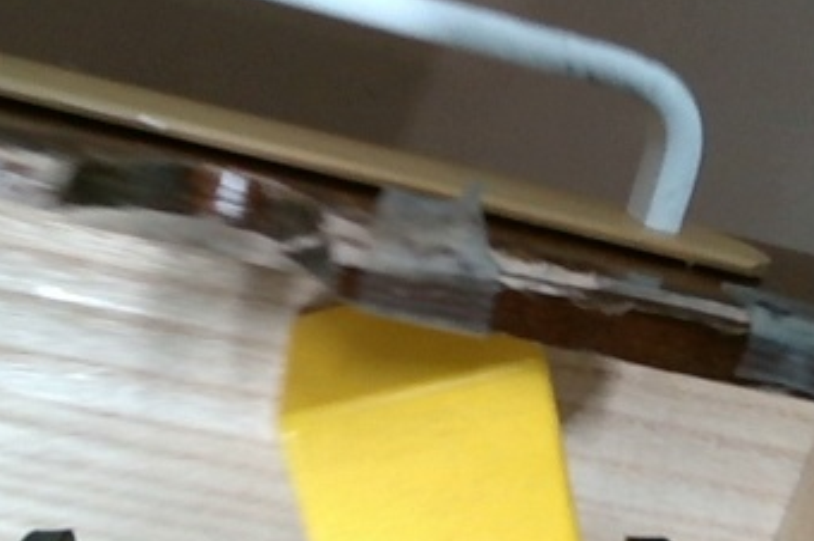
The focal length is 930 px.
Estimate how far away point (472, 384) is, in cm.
18.1
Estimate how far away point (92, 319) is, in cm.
21.6
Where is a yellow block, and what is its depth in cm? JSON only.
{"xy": [427, 472], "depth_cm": 18.6}
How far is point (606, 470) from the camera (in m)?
0.230
